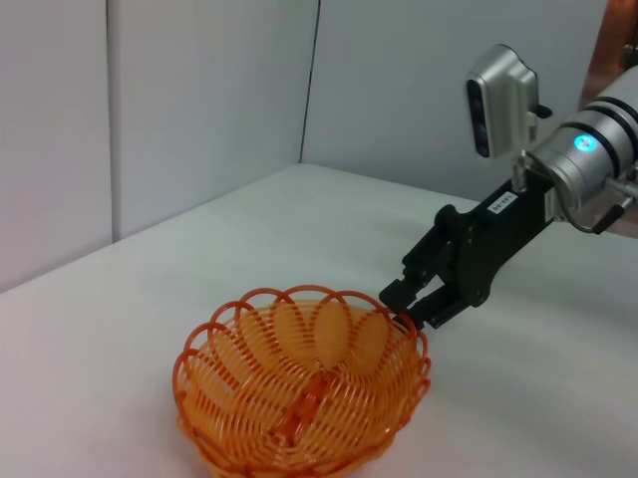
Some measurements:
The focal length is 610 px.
1. Where along the depth axis is the surface at (428, 67), counting from the camera? [centimetres] Answer in JSON.
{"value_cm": 81.0}
2. Which one is more in the foreground, the surface at (458, 350) or the surface at (210, 142)? Answer in JSON.
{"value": "surface at (458, 350)"}
3. depth from camera for the surface at (162, 148)
[centimetres] Answer in JSON.
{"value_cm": 59.2}
4. Could you estimate how much farther the surface at (269, 72) is from the camera than the surface at (27, 48)? [centimetres] Answer in JSON.
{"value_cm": 32.0}
5. Where along the depth axis is the surface at (172, 434), counting from the camera? [centimetres] Answer in JSON.
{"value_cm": 33.8}
